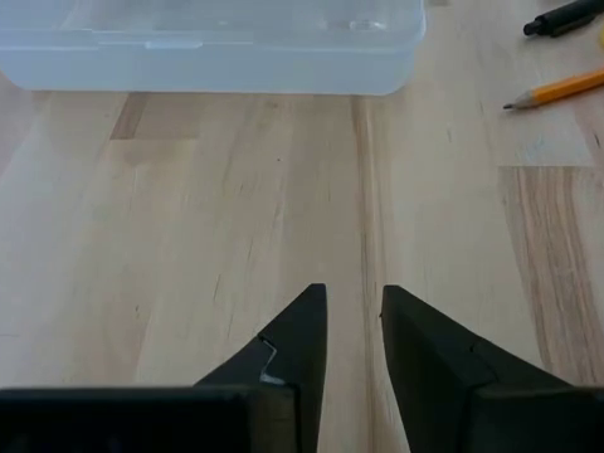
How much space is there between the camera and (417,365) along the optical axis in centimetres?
7.6

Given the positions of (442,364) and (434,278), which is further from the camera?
(434,278)

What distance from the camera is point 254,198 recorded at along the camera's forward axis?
0.575 feet

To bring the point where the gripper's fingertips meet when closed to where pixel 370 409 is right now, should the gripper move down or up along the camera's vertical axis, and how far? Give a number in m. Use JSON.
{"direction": "down", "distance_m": 0.037}

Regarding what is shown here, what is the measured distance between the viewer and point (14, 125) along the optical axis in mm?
211

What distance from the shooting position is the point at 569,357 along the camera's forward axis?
0.426ft

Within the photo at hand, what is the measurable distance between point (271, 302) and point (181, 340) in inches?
1.32

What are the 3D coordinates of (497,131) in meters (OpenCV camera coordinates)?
(0.091, -0.044, 0.186)

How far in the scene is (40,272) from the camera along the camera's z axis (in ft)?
0.534

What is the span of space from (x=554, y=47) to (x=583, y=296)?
0.488 ft

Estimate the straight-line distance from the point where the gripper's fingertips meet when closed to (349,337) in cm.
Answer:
3.6

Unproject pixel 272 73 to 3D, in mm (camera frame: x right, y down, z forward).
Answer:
(-14, -76, 202)

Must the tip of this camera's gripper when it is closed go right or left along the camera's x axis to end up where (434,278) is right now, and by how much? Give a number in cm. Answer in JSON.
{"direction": "right", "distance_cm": 3.5}

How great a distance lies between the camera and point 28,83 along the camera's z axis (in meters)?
0.222

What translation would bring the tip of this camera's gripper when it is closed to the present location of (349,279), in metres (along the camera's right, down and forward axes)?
(0.004, 0.000, 0.042)

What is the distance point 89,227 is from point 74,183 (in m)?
0.028

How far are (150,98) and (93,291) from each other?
0.108 metres

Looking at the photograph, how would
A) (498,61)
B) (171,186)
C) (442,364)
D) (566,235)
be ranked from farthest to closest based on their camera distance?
(498,61) > (171,186) > (566,235) > (442,364)

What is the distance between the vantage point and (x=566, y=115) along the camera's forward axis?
0.617 feet

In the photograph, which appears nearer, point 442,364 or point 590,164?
point 442,364

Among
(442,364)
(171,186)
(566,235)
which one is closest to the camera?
(442,364)

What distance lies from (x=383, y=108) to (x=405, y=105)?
1.2cm

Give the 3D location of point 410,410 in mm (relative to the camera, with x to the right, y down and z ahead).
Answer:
(22, 37, 80)

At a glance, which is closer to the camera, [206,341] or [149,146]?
[206,341]

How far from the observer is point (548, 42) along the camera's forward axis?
219mm

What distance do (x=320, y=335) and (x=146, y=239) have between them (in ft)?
0.367

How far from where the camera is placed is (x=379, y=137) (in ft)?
0.620
